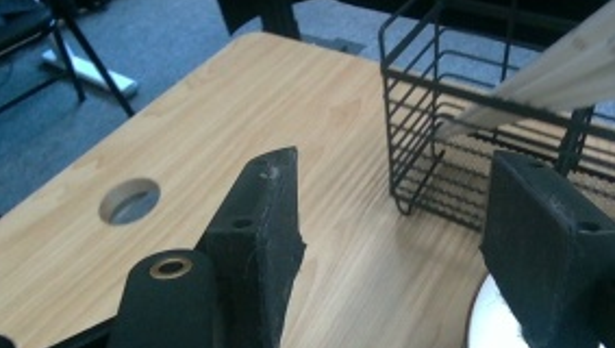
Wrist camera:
Measured from the camera, the farther of point (409, 142) and point (563, 290) is point (409, 142).
Measured from the camera, the farther of point (92, 94) and point (379, 229) is point (92, 94).
Measured from the camera, the farther of point (427, 175) and point (479, 122) is point (427, 175).
The camera sees point (477, 196) at a depth of 33.5 cm.
The vector from point (427, 175) to point (563, 290) has a length of 27.2 cm.
